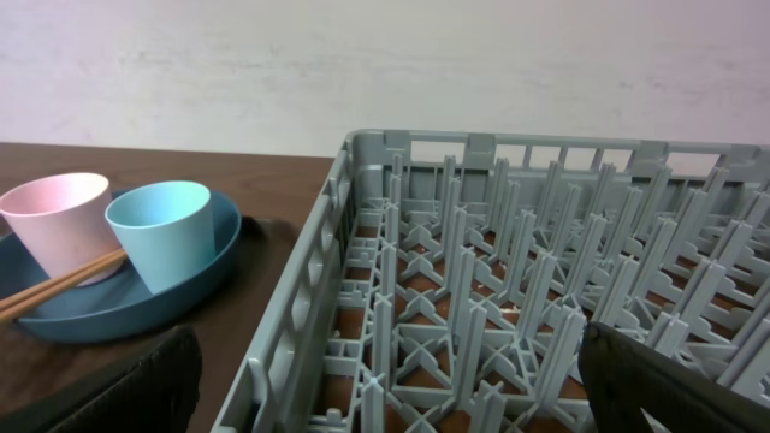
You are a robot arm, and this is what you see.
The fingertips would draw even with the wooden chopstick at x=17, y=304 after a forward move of 5.5 inches.
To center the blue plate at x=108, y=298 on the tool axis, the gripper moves 9.4 inches left and 5.3 inches down.
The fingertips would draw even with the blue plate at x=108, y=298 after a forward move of 8.0 inches.
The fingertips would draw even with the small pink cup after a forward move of 7.9 inches.
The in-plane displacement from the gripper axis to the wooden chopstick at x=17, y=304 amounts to 9.8 inches left and 3.7 inches down.
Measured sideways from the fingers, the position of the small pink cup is 9.8 inches left.
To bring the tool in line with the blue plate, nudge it left.
